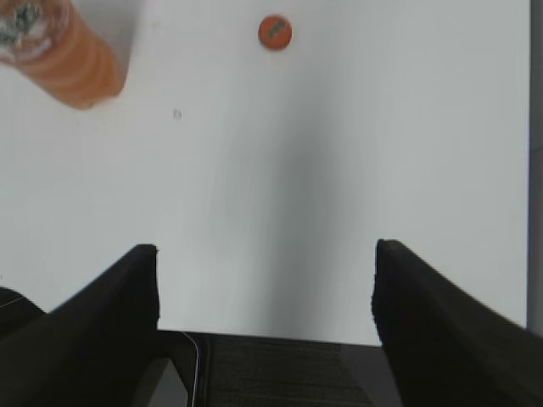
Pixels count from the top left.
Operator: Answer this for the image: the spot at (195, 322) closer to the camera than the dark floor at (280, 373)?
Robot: yes
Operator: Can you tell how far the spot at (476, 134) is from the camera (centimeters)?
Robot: approx. 38.0 centimeters
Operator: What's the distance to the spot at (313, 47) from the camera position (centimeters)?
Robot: approx. 37.7 centimeters
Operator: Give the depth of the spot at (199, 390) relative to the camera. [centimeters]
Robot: approx. 100.6 centimeters
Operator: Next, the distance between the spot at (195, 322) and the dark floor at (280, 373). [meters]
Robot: approx. 0.844 meters
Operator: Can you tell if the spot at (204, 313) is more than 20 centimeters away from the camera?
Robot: yes
